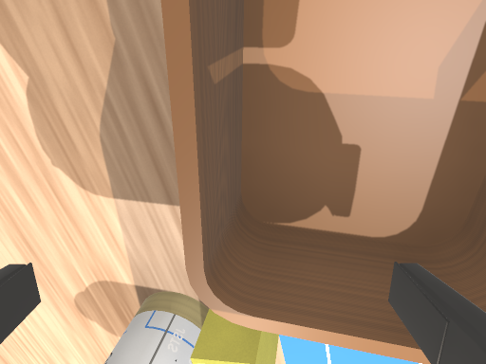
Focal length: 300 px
Query: Where does the bin at (328, 158) sit, left or right, with respect to the gripper?
Result: Hmm, right.
Query: Lateral offset direction of the spot at (34, 218) relative to the TCP: left or right?
Result: Easy: left.
Query: Please report the distance between the fingertips and the block at (233, 343). Use metres. Round it.
Result: Approximately 0.06 meters.
Query: move needed by the fingertips to reach the spot at (159, 50), gripper frame
Use metres. Round it.
Result: Looks like 0.03 meters to the left, 0.07 meters up and 0.05 meters forward.
